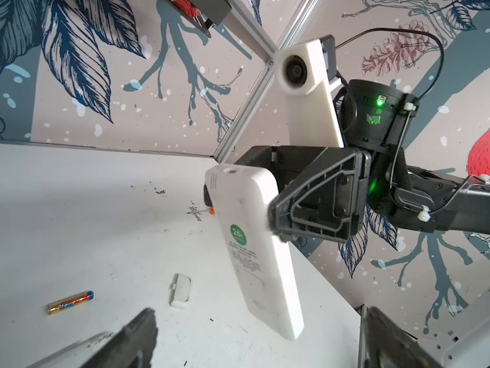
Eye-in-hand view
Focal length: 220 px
Q: How long does the white remote measure from end to end? Tell me briefly.
A: Estimated 0.127 m.
Q: How far is the white remote seen at (254,250) to the small cover seen at (180,295)? Tell me briefly.
A: Roughly 0.273 m.
Q: What's the depth to the table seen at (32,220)? Tell me briefly.
A: The camera is 0.308 m from the table.
Q: Range to the small cover? Tell me briefly.
A: Approximately 0.350 m.
